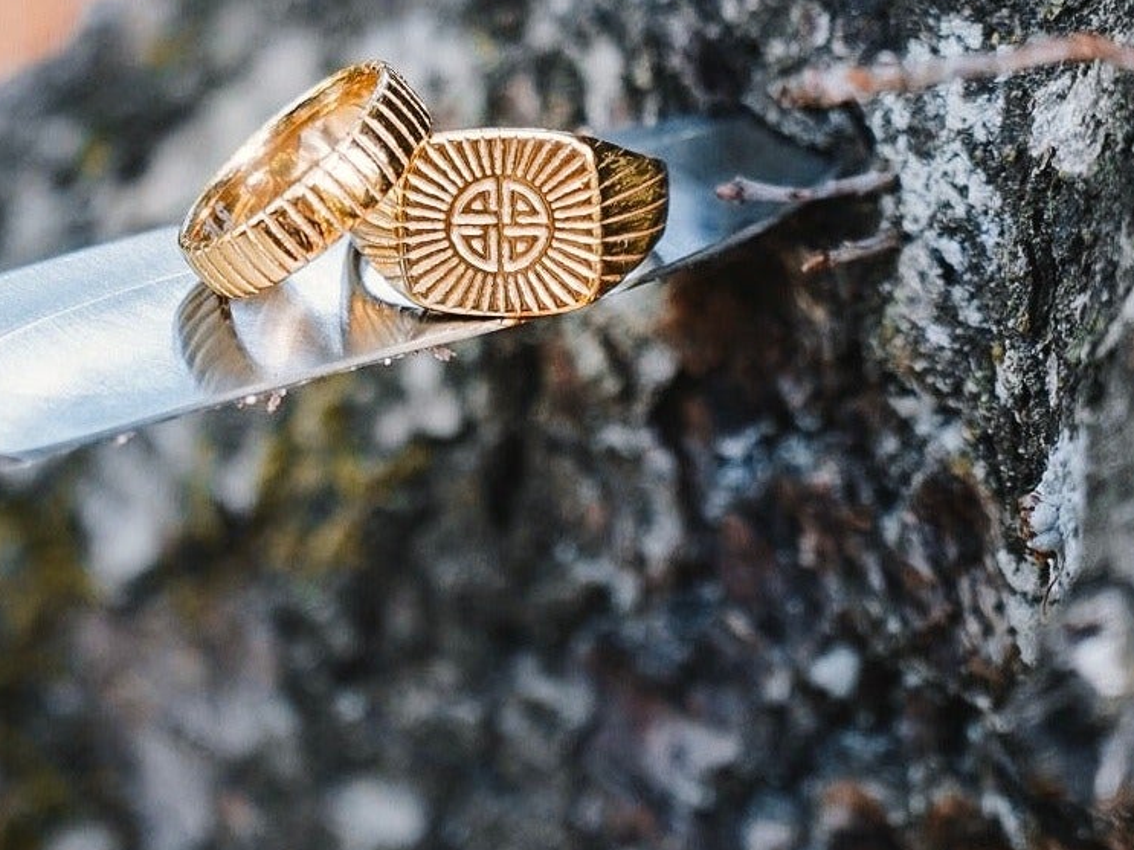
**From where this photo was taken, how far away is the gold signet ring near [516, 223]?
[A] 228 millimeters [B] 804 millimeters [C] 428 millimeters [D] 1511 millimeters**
[A]

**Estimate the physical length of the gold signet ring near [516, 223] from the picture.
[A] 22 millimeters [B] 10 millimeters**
[A]

